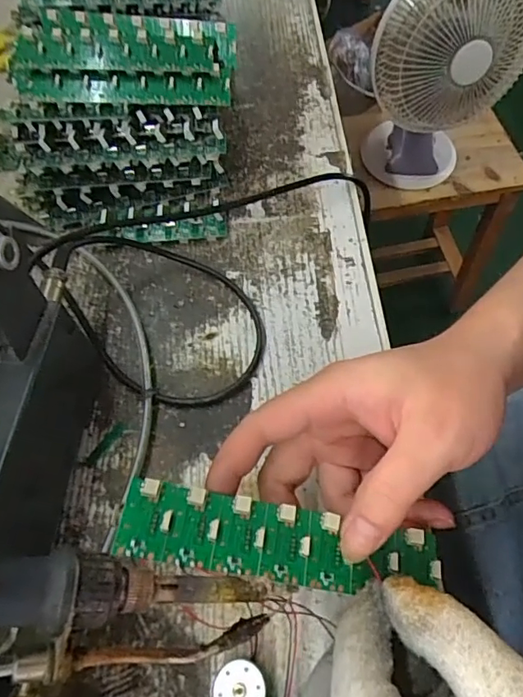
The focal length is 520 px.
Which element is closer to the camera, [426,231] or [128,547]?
[128,547]

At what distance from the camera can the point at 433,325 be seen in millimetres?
1148

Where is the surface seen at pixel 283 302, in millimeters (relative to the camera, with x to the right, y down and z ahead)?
(15, -31, 346)

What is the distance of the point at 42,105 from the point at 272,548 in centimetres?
33.0

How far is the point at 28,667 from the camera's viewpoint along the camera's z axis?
151mm

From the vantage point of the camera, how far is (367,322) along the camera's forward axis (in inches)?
13.13

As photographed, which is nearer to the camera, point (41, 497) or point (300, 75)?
point (41, 497)

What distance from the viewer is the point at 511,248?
137.2 cm

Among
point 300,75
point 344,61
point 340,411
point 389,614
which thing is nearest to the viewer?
point 389,614

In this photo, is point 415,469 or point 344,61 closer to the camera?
point 415,469

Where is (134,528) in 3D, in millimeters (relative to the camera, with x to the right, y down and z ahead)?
(-52, 73, 219)

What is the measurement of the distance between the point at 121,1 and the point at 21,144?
125mm

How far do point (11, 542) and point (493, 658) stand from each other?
231 mm

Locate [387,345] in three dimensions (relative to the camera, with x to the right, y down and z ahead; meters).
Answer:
(0.080, -0.002, 0.328)

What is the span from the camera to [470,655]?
17.7 cm

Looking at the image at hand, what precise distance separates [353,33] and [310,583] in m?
1.206

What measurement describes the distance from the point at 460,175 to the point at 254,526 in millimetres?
742

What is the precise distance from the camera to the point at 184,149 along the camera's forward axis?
0.364 metres

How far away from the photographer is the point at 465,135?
0.829m

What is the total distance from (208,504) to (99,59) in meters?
0.313

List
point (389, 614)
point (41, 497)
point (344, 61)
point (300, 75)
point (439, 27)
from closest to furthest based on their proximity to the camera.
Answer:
1. point (389, 614)
2. point (41, 497)
3. point (300, 75)
4. point (439, 27)
5. point (344, 61)

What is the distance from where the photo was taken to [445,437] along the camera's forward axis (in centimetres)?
21.2

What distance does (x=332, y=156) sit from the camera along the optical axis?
1.327ft
